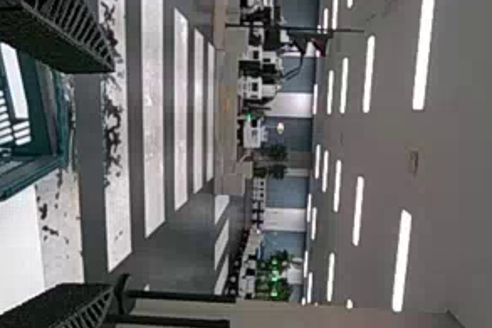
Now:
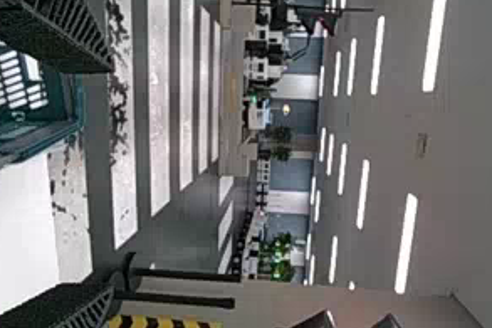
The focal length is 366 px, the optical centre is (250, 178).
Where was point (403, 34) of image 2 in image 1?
[393, 54]
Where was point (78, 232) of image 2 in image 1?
[70, 256]
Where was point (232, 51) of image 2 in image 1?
[226, 71]
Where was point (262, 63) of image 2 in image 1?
[256, 82]
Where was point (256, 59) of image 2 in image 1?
[250, 79]
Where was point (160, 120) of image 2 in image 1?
[154, 141]
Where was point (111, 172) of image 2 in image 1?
[105, 194]
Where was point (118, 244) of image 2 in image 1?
[112, 266]
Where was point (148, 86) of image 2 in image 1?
[142, 107]
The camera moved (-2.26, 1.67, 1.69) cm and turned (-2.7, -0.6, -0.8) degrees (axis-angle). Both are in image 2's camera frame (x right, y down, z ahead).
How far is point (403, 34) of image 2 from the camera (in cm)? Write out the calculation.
Same point in image 1: (393, 54)
Lens distortion: small
With the camera's turn undone = (393, 54) rotated by (2.7, 0.6, 0.8) degrees = (402, 36)
Disparity in y = 36 - 34 = 2 px, too small to triangulate
Depth ≈ 485.5 cm
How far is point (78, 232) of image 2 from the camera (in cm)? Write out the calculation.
Same point in image 1: (70, 256)
Lens distortion: small
With the camera's turn undone = (70, 256) rotated by (2.7, 0.6, 0.8) degrees = (75, 235)
Disparity in x = 75 - 78 = -3 px, too small to triangulate
Depth ≈ 211.1 cm
